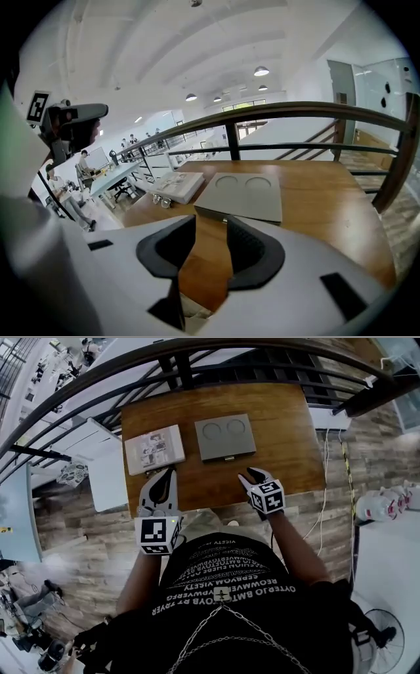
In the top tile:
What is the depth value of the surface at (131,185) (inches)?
Somewhere near 85.3 inches.
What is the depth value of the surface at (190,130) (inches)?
Somewhere near 28.4 inches.
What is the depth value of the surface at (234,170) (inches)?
Somewhere near 20.2 inches.
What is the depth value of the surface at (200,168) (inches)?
Somewhere near 25.3 inches.
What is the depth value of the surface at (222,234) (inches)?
Somewhere near 9.4 inches.
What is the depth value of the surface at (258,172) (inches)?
Somewhere near 17.2 inches.
